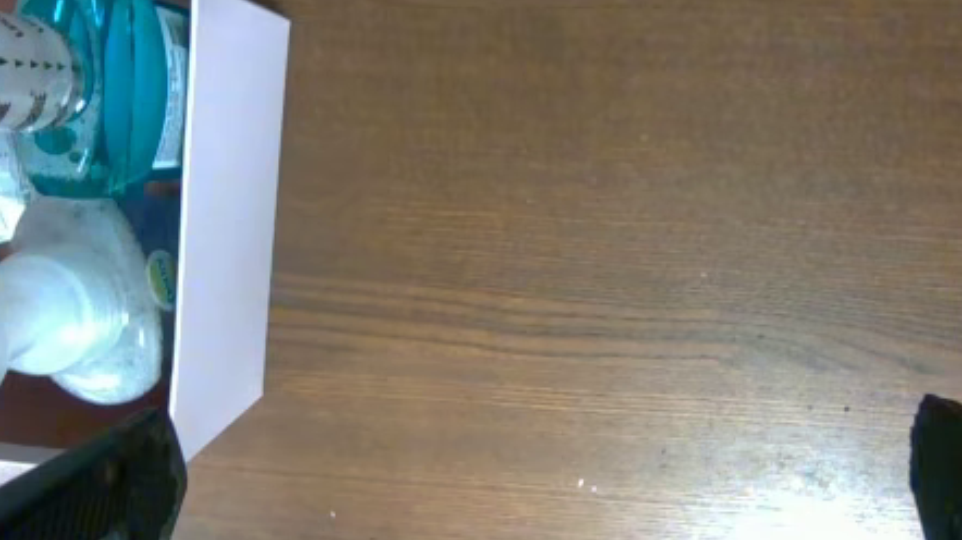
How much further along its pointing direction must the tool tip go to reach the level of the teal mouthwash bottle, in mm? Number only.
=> 128
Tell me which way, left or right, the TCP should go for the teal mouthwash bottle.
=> left
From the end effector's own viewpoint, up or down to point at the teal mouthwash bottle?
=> up
